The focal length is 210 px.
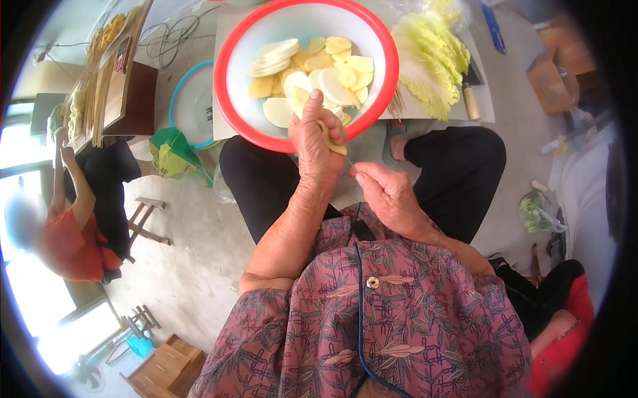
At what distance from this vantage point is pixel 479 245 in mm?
652

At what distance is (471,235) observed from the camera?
32.0 cm

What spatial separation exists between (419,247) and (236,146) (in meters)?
0.36

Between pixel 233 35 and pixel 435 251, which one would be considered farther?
pixel 233 35

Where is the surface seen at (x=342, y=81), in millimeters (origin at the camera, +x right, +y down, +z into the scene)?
(69, -236, 394)

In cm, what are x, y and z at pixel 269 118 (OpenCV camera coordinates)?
(-9.5, -16.9, 44.7)

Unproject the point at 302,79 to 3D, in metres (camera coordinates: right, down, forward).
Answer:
(-0.016, -0.238, 0.388)

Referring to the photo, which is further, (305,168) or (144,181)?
(144,181)

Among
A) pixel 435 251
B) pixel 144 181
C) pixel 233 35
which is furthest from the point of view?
pixel 144 181

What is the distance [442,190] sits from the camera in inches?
14.33

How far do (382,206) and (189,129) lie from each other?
832 millimetres

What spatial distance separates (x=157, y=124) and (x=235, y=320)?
1.15 m

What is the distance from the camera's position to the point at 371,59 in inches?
14.31

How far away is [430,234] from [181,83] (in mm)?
980

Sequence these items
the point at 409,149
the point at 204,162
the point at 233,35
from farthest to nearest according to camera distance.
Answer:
the point at 204,162
the point at 409,149
the point at 233,35

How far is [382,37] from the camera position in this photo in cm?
29.2

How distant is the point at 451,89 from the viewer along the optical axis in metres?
0.35

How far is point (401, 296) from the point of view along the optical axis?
16.9cm

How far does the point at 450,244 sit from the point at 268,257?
0.27 metres

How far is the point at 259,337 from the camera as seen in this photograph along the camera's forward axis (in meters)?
0.16

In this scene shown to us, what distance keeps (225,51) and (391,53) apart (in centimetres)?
34.9

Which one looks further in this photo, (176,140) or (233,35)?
(176,140)

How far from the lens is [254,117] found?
1.483ft
